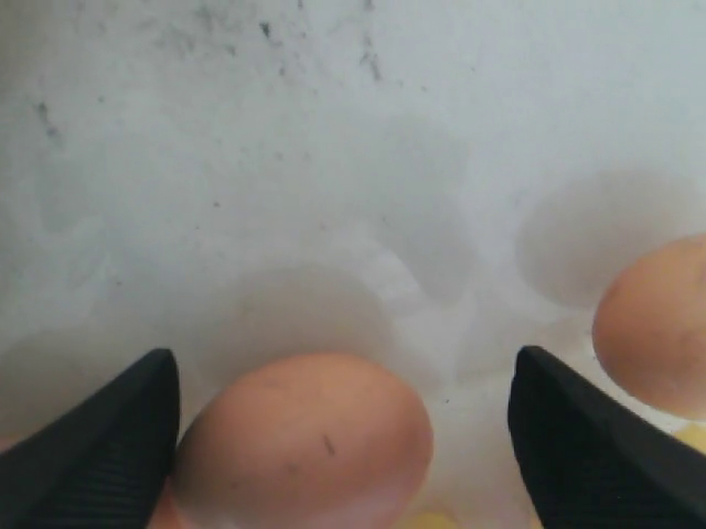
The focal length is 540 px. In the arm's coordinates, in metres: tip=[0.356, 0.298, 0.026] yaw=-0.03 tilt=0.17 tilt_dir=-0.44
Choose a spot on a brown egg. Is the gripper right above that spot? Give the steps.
Brown egg: pixel (317, 441)
Spot straight below the gripper: (348, 385)
Gap right in the image ~ -0.009 m
Gap up in the image ~ 0.006 m, after correcting for the viewing angle (in raw pixels, the point is below the landing spot)
Image right, in the arm's axes = (cos(yaw), sin(yaw)) = (cos(-0.03), sin(-0.03)) = (1.000, -0.030)
Image up, in the arm's axes = (-sin(yaw), cos(yaw)) = (0.030, 1.000)
Move = gap right * image right + gap up * image up = -0.009 * (1.000, -0.030) + 0.006 * (0.030, 1.000) = (-0.009, 0.006) m
Target = tip + move = (0.356, 0.298) + (-0.009, 0.006) = (0.347, 0.304) m
Length of the move = sqrt((-0.009)**2 + 0.006**2) = 0.011 m
Lined up (within 0.02 m)? 0.011 < 0.02, so yes
